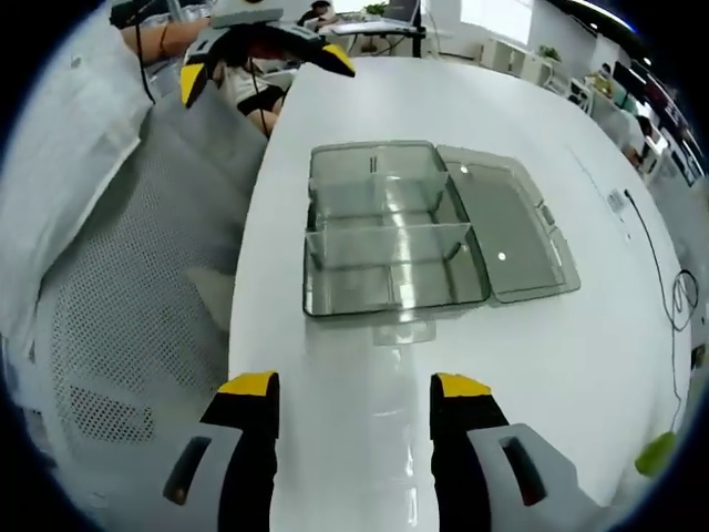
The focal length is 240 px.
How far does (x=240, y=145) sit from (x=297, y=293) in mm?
235

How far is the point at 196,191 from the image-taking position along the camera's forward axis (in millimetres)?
206

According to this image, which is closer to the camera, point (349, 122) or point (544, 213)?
point (544, 213)

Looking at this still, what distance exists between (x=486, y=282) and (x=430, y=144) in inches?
5.68

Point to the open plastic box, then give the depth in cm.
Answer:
(345, 286), 18.6 cm

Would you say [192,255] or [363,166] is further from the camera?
[363,166]

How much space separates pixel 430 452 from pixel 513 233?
0.643 feet

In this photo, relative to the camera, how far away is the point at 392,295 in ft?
0.591

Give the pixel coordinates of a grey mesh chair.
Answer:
[134,311]

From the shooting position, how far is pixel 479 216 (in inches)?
7.12

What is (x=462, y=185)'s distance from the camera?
19.3 cm

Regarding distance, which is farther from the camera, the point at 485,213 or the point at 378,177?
the point at 378,177

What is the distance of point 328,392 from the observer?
0.152m

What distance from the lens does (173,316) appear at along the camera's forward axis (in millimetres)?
146

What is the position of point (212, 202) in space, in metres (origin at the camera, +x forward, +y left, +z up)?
(0.224, 0.164, 0.078)

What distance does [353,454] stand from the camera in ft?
0.428

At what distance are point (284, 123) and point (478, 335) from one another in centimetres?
39.4

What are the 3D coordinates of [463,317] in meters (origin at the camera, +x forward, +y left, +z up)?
(0.170, -0.086, -0.037)

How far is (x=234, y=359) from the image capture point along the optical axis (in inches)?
6.46
